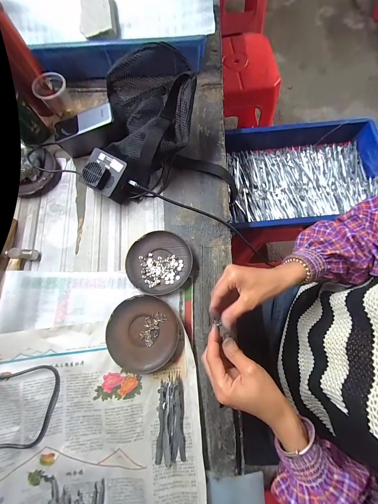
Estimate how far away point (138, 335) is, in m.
0.340
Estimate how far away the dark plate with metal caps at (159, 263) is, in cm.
38.1
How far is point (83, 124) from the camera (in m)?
0.412
